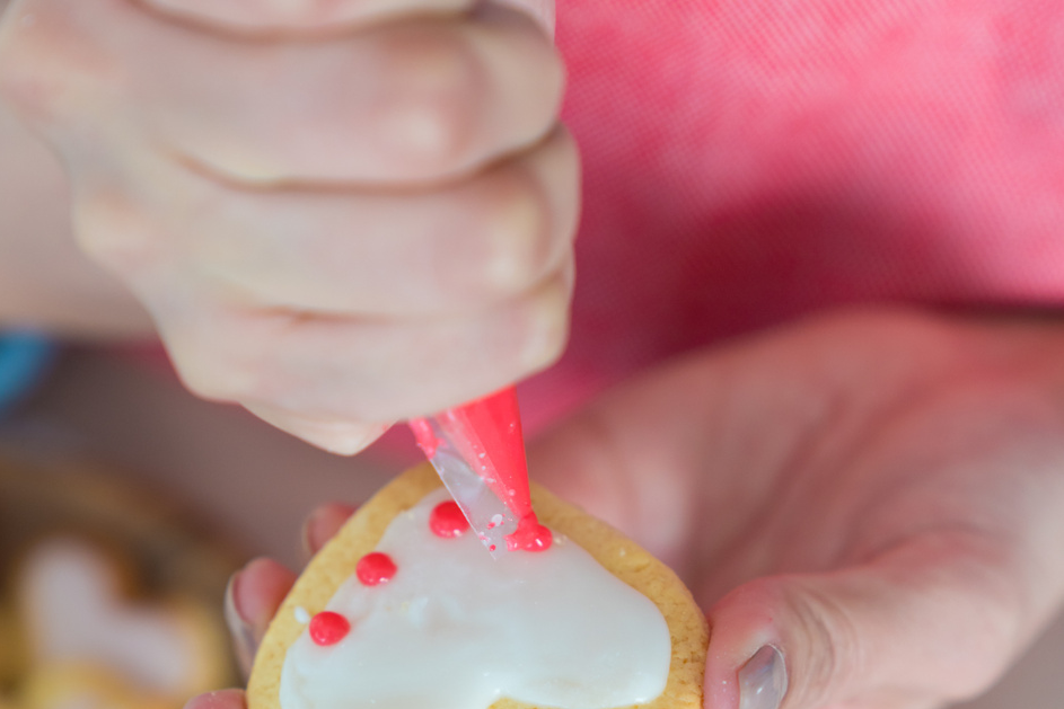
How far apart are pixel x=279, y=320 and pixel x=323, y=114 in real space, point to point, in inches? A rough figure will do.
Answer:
roughly 1 in
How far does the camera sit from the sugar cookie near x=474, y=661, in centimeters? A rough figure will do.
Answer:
roughly 24 cm
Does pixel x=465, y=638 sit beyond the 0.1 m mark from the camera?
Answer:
yes
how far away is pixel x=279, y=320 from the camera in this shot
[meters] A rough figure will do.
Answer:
roughly 0.20 m
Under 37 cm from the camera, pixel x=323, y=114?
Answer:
yes
